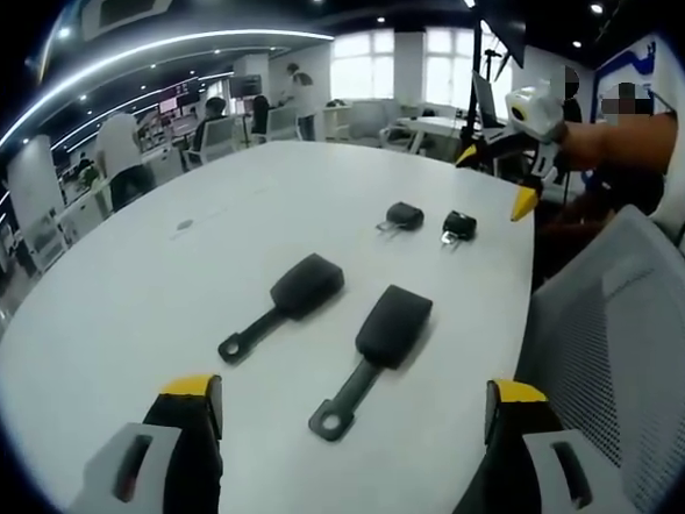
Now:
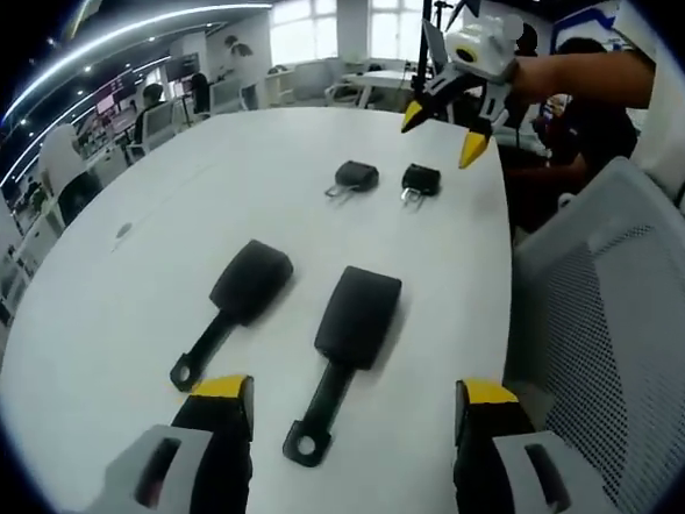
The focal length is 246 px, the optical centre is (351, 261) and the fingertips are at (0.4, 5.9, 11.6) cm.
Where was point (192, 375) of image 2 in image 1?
[240, 351]
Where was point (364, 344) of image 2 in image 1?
[395, 348]
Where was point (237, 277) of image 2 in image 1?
[297, 280]
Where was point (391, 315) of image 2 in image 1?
[420, 328]
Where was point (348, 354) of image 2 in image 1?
[380, 353]
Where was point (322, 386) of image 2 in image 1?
[354, 376]
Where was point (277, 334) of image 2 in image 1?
[321, 331]
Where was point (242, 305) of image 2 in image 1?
[296, 303]
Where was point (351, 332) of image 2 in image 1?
[386, 336]
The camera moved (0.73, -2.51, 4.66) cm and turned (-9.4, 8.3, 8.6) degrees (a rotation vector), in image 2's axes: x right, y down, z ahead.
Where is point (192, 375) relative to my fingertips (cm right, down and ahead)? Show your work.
Match in image 1: (240, 351)
Lens distortion: too large to triangulate
Estimated depth ≈ 15.9 cm
Right of the camera ≈ -13.3 cm
Down from the camera ≈ 9.6 cm
From the fingertips = (right, down, depth) - fingertips = (-13.3, 9.6, 15.9) - (0.4, 5.9, 11.6) = (-13.7, 3.7, 4.3) cm
Would closing now pinch that exact spot? no
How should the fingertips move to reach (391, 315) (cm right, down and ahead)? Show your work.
Match in image 1: (420, 328)
Lens distortion: small
Without the rotation = (420, 328) rotated by (9.4, -8.3, -8.6) degrees = (387, 277)
Parallax in y = 277 - 315 = -38 px
Pixels from centre = 277 - 261 = 16 px
Depth = (focal length × move down - pixels from centre × move ahead) / parallax = (246 × (-2.51) - 16 × 4.66) / (-38) = (-617.46 - 74.56) / (-38) = -692.02 / (-38) = 18.2 cm
Right of the camera ≈ 3.1 cm
Down from the camera ≈ 4.2 cm
From the fingertips = (right, down, depth) - fingertips = (3.1, 4.2, 18.2) - (0.4, 5.9, 11.6) = (2.7, -1.7, 6.6) cm
Would closing now pinch that exact spot? no
